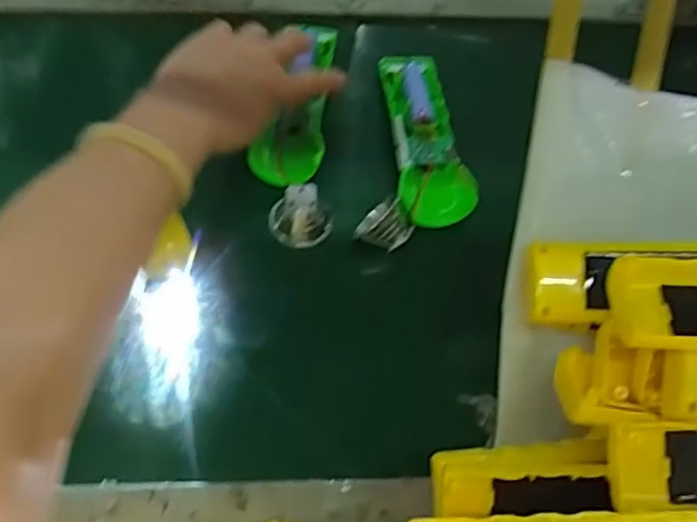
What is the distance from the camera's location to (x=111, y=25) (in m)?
0.806

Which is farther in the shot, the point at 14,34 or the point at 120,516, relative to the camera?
the point at 14,34

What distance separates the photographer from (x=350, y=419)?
1.495ft

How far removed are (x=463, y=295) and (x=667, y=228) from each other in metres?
0.134

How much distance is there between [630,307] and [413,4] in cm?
39.5

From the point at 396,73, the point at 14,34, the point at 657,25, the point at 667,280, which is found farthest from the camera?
the point at 14,34

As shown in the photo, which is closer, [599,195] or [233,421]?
[599,195]

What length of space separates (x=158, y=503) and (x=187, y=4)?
1.394 ft

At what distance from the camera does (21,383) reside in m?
0.227

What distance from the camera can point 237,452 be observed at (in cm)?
44.7

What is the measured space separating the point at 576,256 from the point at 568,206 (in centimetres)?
3.9

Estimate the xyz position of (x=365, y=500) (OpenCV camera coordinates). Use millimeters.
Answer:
(9, 130, 355)

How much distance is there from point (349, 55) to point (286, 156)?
0.129m

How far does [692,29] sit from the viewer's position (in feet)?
2.017

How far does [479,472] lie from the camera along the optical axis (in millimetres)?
316

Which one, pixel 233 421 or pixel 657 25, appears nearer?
pixel 657 25

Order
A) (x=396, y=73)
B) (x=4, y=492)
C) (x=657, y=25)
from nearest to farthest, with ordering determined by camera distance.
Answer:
(x=4, y=492) < (x=657, y=25) < (x=396, y=73)

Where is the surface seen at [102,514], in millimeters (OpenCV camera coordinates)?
(-129, 133, 340)

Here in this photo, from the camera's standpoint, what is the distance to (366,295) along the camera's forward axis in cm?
47.1

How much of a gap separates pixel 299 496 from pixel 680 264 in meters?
0.225

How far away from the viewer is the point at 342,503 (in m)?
0.353

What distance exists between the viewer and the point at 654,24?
0.340 metres

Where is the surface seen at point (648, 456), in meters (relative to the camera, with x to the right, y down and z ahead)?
(0.129, 0.085, 0.285)
